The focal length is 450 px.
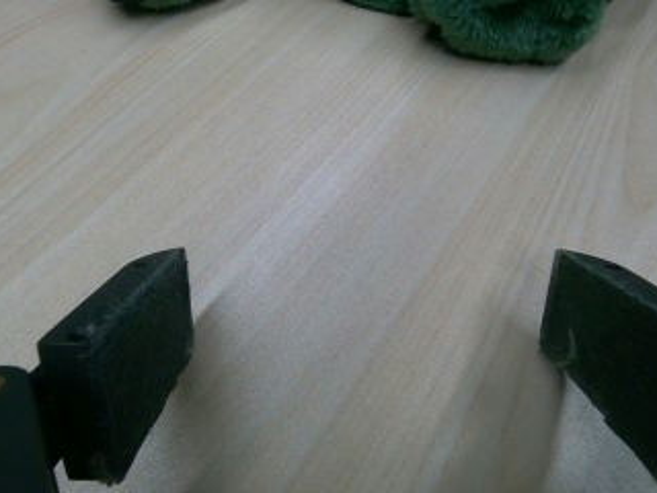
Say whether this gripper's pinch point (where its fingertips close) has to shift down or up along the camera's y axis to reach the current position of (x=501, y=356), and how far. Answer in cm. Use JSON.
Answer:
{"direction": "down", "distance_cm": 1.7}

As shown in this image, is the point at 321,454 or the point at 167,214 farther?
the point at 167,214

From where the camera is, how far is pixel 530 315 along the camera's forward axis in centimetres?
10.6

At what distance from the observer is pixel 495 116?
135mm

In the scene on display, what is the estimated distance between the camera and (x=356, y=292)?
0.11 m

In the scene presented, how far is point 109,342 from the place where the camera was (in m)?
0.06

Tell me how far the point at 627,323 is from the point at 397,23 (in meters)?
0.13

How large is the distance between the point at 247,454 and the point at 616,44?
0.17m

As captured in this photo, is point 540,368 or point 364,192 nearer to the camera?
point 540,368

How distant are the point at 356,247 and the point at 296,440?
0.05 metres

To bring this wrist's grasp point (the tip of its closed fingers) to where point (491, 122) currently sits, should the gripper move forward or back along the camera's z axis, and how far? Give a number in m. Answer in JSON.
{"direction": "forward", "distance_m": 0.021}

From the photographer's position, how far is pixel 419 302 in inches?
4.22

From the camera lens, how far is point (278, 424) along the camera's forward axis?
94 millimetres

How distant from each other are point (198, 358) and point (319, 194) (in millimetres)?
52

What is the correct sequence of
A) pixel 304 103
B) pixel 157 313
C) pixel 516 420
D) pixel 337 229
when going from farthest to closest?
pixel 304 103, pixel 337 229, pixel 516 420, pixel 157 313

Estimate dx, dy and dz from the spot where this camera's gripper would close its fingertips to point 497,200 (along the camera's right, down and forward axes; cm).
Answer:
(3.6, -2.0, 0.7)

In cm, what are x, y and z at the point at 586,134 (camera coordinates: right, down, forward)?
(7.7, -3.3, 13.2)

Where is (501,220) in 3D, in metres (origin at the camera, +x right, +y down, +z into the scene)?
(0.046, -0.007, 0.118)

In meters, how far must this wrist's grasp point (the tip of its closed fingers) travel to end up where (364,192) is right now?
0.02

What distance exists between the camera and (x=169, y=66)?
0.14 m

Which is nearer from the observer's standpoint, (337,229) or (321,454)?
(321,454)

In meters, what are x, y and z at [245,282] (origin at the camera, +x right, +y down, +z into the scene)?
(-0.020, 0.009, 0.110)

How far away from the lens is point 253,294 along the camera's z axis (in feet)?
0.35

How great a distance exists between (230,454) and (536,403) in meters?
0.07

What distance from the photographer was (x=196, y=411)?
0.313ft

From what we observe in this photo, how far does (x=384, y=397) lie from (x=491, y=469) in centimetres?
2.5

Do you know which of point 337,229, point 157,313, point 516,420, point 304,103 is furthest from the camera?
point 304,103
